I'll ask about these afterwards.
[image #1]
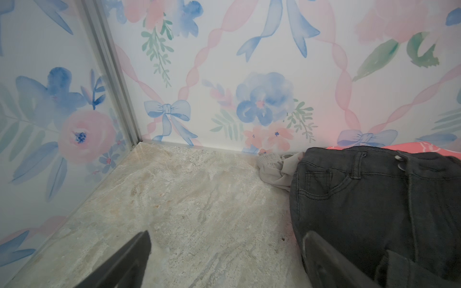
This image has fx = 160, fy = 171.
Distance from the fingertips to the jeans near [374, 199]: 10 inches.
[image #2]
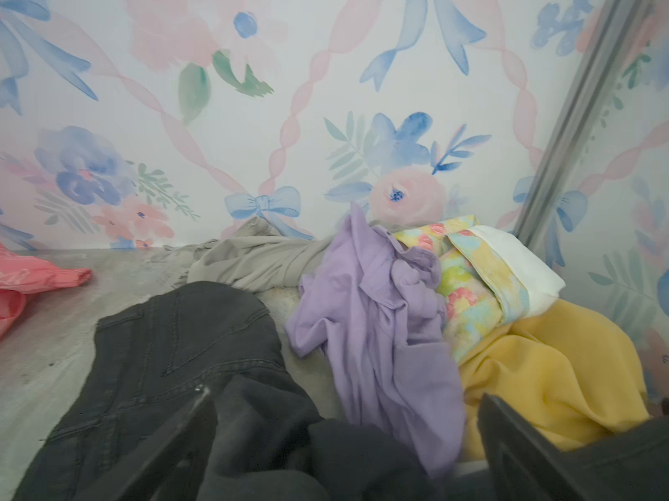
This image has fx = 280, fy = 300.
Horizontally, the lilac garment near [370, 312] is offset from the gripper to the right.
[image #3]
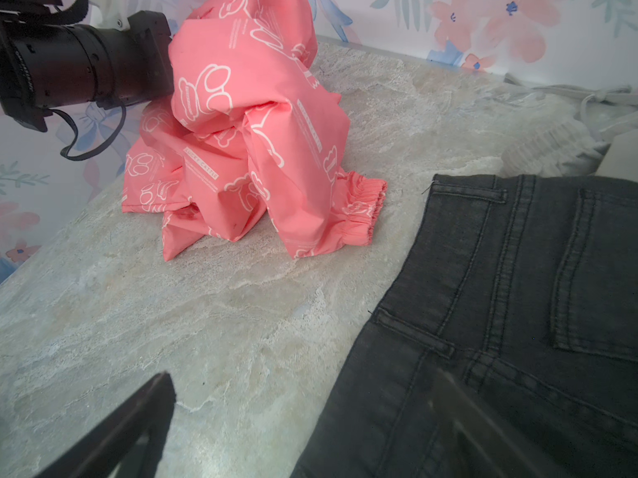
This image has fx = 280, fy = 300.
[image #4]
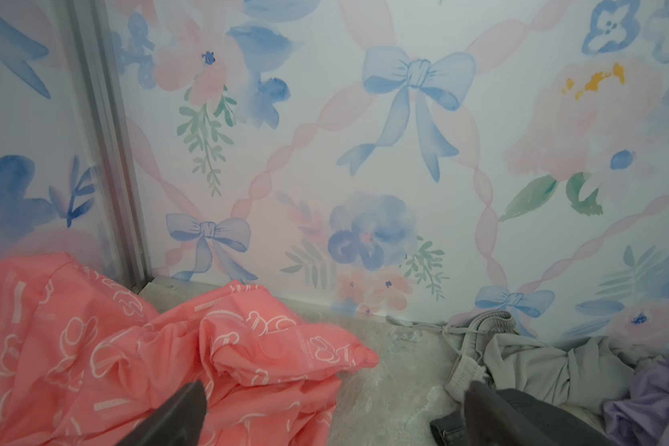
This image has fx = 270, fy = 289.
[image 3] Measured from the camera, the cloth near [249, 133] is 8 inches away.
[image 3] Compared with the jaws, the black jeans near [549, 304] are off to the right.
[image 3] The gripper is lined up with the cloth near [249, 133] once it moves 2 inches to the left and 2 inches up.
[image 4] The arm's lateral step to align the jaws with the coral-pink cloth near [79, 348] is 10 inches to the left.
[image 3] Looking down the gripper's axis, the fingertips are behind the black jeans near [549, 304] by 4 inches.
